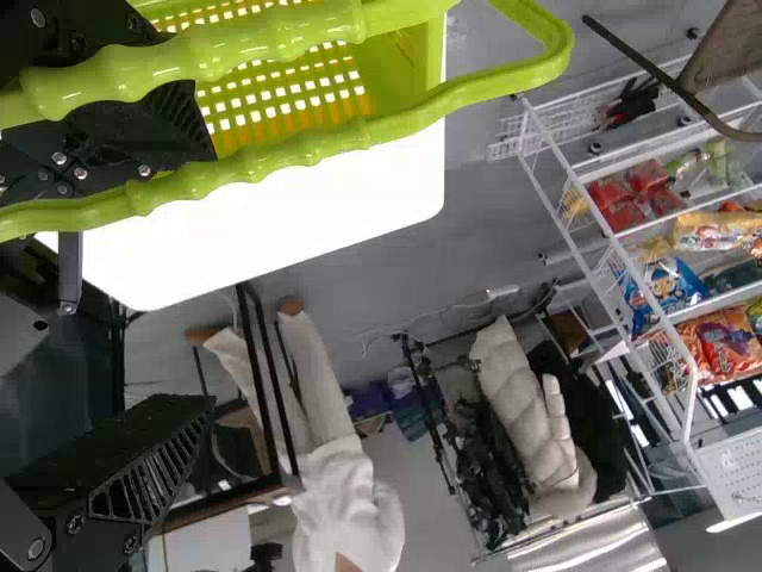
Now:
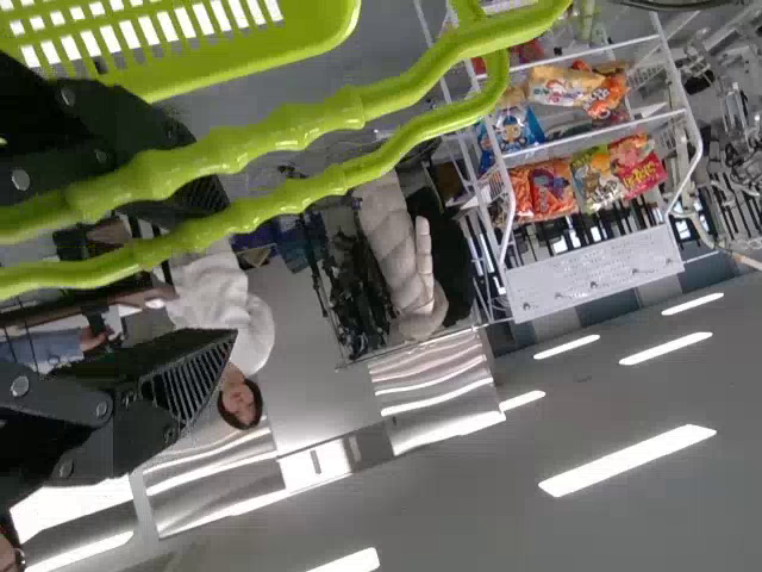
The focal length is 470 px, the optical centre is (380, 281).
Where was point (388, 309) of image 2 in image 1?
[524, 483]
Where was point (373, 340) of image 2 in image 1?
[512, 524]
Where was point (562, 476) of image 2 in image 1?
out of view
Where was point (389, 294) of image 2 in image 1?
[523, 464]
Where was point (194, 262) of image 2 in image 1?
[318, 449]
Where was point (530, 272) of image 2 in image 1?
[727, 451]
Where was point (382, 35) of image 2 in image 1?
[491, 204]
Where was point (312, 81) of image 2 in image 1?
[425, 254]
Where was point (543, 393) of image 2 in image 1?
out of view
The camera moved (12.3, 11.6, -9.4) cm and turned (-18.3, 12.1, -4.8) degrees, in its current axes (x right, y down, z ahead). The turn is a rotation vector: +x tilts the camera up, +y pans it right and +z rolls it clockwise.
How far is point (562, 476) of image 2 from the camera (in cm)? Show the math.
Same point in image 1: out of view, so can't triangulate
Depth by eye ≈ 316.4 cm
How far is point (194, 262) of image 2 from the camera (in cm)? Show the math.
Same point in image 1: (318, 449)
Lens distortion: small
With the camera's turn undone = (318, 449) rotated by (18.3, -12.1, 4.8) degrees = (211, 287)
Shift in y = 287 - 262 = 25 px
Pixels from centre = 287 - 281 = 6 px
Depth = (focal length * move down - pixels from centre * move ahead) / shift = (470 * 11.6 - 6 * (-9.4)) / 25 = (5452 - (-56.4)) / 25 = 5508.4 / 25 = 220.3 cm
